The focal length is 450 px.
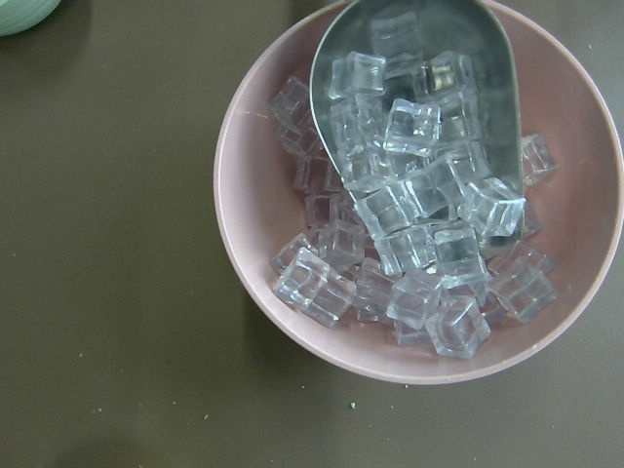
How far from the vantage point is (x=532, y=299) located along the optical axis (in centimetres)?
22.8

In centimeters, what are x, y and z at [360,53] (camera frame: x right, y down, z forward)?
(2.4, -9.3, 23.4)

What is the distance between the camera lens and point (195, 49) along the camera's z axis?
0.339 m

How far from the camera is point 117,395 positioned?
0.307 meters

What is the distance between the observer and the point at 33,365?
0.312 meters

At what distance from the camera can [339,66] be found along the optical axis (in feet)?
0.773

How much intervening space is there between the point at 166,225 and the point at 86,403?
13.2cm

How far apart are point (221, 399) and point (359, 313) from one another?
0.376 ft

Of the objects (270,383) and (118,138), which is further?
(118,138)

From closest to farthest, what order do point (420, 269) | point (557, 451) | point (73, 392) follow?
point (420, 269) < point (557, 451) < point (73, 392)

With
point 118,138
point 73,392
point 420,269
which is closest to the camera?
point 420,269

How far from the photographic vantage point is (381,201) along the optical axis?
0.228 metres

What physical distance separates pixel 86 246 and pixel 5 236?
6.2cm

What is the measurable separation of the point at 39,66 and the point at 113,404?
257 millimetres

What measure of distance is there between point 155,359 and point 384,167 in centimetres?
20.4

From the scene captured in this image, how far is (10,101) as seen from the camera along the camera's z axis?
0.340 m

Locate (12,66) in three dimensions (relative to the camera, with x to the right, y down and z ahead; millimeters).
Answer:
(-231, -127, 344)

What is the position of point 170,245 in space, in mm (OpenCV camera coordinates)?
(-101, 9, 319)

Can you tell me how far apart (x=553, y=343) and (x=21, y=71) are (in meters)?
0.432

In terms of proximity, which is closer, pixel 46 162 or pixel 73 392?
pixel 73 392

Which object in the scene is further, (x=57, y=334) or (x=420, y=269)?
(x=57, y=334)

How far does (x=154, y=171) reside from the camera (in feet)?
1.074

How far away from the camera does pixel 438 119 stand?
0.735ft
